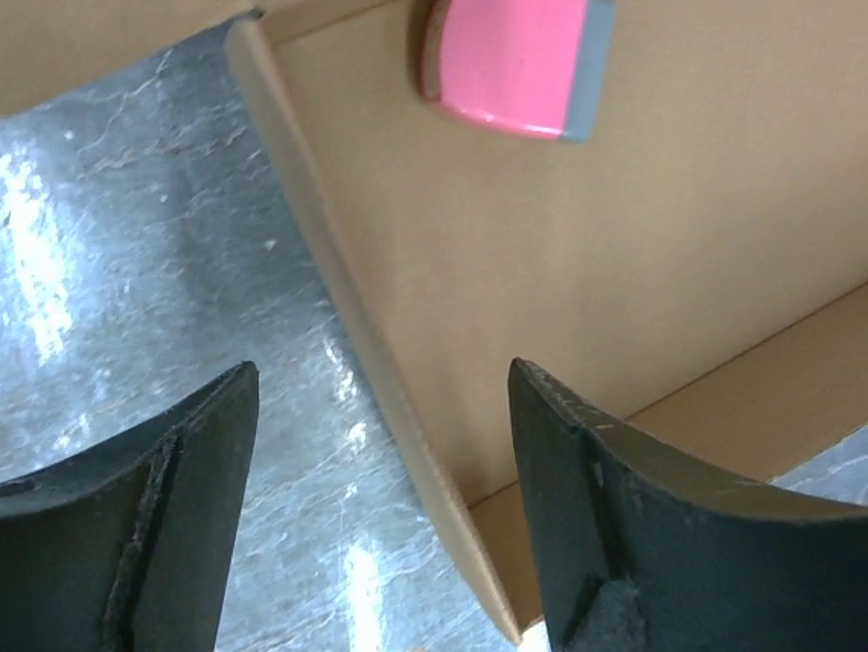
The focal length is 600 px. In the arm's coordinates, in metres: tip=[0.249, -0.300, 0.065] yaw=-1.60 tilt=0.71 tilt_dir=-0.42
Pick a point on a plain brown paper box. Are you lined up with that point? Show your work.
Plain brown paper box: at (673, 262)
Spot straight below the gripper: (382, 377)
Gap right in the picture ≈ 0.136 m
Gap up in the picture ≈ 0.014 m
Picture right, in the arm's axes = (cos(yaw), sin(yaw)) = (cos(-1.60), sin(-1.60)) = (-0.029, -1.000)
Picture up, in the arm's axes = (-sin(yaw), cos(yaw)) = (1.000, -0.029)
Move = gap right · picture right + gap up · picture up = 0.136 · (-0.029, -1.000) + 0.014 · (1.000, -0.029) = (0.010, -0.136) m
Target = tip + move = (0.249, -0.300) + (0.010, -0.136) = (0.259, -0.436) m
Length of the move = √(0.010² + (-0.136)²) = 0.136 m
Lined up (within 0.02 m)? 0.136 ≥ 0.02, so no
